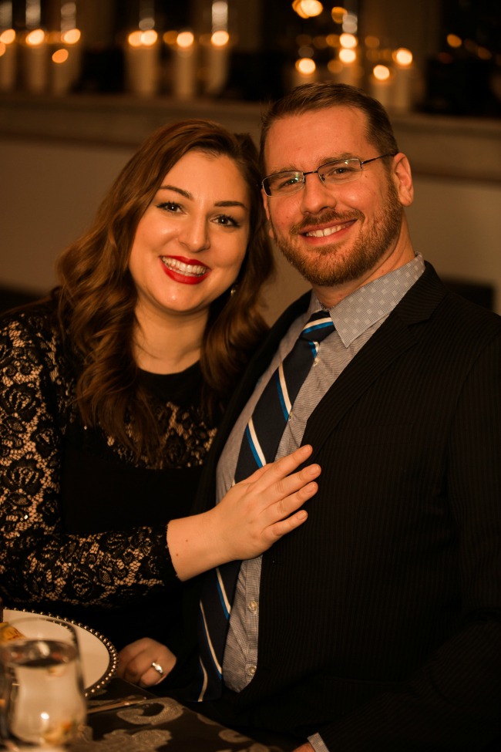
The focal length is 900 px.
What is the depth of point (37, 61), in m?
4.61
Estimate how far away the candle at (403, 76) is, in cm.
337.9
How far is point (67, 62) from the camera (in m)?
4.54
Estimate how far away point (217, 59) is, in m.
3.93
